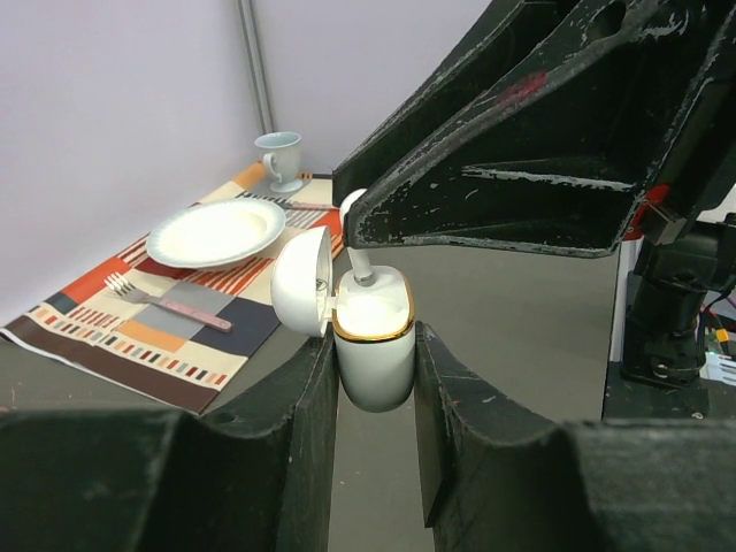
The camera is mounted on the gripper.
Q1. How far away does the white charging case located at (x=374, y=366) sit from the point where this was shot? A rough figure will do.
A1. 12 cm

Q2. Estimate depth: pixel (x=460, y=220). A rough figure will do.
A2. 13 cm

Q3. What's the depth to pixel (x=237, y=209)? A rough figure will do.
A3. 75 cm

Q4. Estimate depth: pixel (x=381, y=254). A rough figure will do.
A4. 67 cm

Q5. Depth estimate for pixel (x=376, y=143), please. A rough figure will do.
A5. 13 cm

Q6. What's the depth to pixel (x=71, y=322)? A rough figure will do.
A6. 58 cm

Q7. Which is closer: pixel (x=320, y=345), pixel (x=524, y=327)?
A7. pixel (x=320, y=345)

